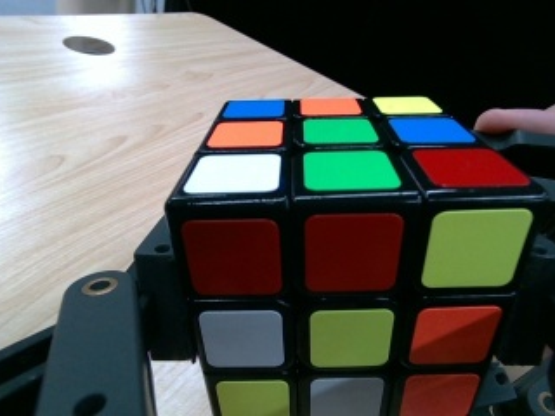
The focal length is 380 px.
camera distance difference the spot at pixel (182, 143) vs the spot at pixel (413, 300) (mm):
245
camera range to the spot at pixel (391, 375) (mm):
73
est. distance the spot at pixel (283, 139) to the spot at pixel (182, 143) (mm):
248
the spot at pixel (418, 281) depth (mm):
64
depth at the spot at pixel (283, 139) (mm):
78
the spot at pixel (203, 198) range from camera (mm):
60
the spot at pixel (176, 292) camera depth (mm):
75
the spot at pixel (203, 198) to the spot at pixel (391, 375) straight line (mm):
50
